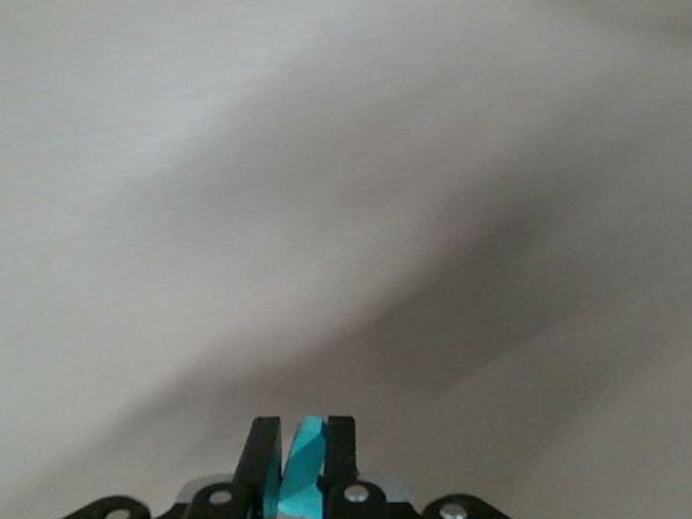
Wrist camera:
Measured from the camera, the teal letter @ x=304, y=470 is 14.5 cm away.
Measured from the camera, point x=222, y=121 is 17.1 cm away.
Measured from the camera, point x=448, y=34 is 16.7 cm away.
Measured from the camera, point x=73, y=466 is 19.4 cm away.
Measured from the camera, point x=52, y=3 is 16.2 cm away.
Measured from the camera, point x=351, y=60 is 16.8 cm away.
